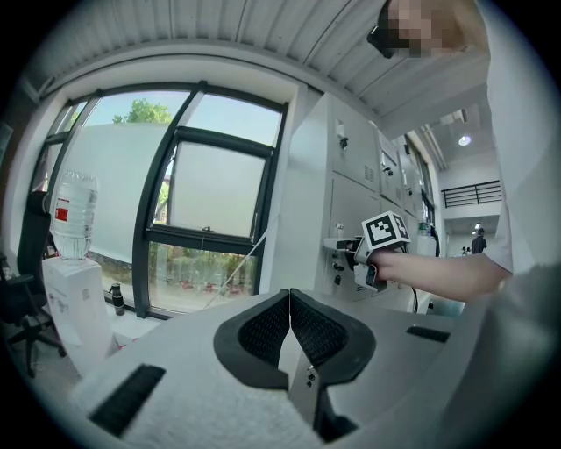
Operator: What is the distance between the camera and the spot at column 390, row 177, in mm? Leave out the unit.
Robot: 565
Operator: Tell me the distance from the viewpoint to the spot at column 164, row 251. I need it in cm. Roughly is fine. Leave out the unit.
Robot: 90
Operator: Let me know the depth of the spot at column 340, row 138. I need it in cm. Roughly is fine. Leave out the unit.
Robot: 44
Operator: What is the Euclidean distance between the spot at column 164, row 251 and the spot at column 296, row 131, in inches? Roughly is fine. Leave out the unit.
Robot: 55
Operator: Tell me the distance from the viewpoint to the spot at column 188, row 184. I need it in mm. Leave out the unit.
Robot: 951
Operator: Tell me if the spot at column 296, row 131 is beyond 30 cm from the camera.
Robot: yep
